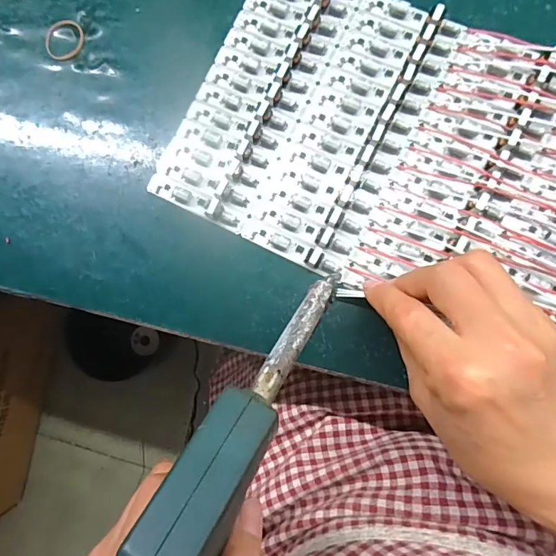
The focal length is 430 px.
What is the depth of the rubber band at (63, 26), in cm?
32.5
